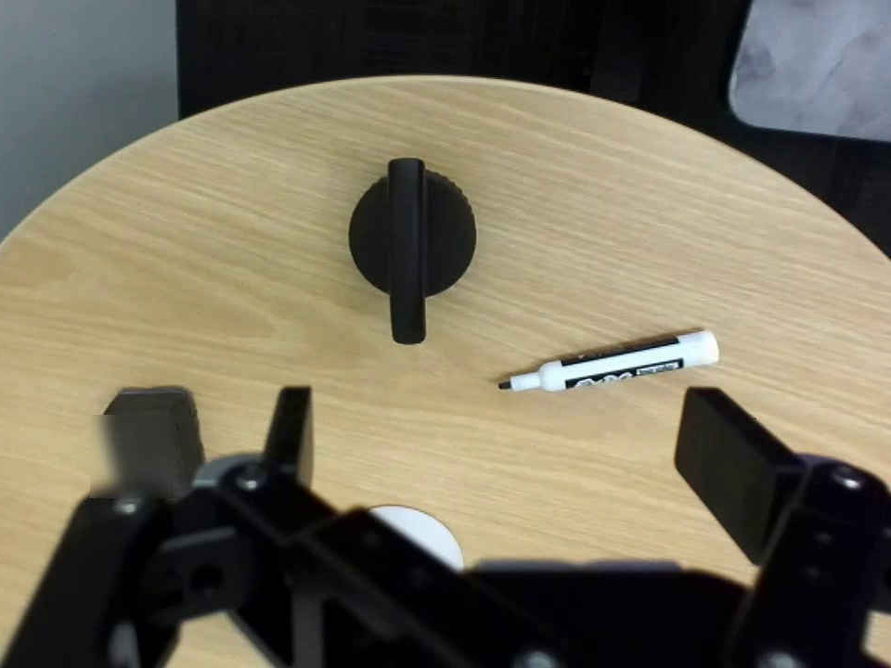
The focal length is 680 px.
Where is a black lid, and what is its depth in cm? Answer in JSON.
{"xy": [452, 236], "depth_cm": 35.2}
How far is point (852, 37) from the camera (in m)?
0.320
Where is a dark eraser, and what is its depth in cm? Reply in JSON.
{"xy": [167, 409], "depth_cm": 41.0}
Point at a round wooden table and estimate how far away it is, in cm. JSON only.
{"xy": [212, 233], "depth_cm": 39.3}
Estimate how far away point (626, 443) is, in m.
0.413
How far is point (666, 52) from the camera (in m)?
0.977
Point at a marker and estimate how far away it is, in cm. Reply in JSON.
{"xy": [620, 365], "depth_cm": 37.8}
